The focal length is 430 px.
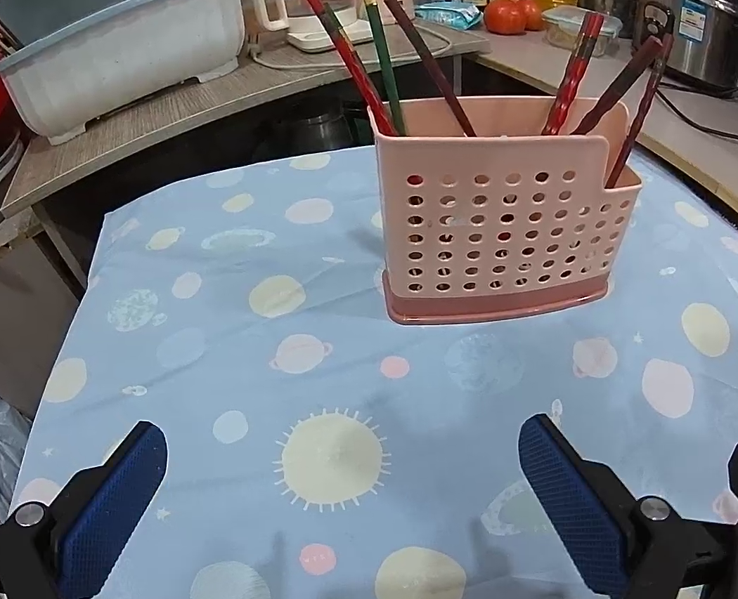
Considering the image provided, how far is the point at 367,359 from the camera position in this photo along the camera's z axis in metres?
0.303

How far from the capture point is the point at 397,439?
0.261m

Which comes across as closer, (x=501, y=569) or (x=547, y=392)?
(x=501, y=569)

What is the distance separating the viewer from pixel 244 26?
22.80 inches

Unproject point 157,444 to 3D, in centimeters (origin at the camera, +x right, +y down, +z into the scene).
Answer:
(-5.0, 3.5, 9.0)

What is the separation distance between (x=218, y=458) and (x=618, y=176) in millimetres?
346

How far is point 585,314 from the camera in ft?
1.025

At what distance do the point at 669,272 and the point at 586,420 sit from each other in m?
0.188

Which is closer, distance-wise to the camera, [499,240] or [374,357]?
[499,240]

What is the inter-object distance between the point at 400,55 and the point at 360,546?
2.086 feet

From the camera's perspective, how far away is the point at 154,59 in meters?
0.513

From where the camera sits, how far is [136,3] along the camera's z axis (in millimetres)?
427

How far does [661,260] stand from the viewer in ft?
1.124

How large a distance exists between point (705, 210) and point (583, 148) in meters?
0.331

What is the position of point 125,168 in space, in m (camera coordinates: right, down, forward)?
(-0.404, -0.220, 0.617)

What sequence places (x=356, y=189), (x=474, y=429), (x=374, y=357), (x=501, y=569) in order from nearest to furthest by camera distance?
(x=501, y=569), (x=474, y=429), (x=374, y=357), (x=356, y=189)

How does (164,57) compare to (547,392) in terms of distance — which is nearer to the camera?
(547,392)

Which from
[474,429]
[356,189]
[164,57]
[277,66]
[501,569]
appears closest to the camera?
[501,569]

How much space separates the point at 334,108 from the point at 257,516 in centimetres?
72.5

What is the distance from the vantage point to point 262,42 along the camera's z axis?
667 millimetres

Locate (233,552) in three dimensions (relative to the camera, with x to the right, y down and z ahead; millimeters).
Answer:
(-77, 149, 214)

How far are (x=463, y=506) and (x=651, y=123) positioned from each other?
551 mm

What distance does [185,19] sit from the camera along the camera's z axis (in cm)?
48.9
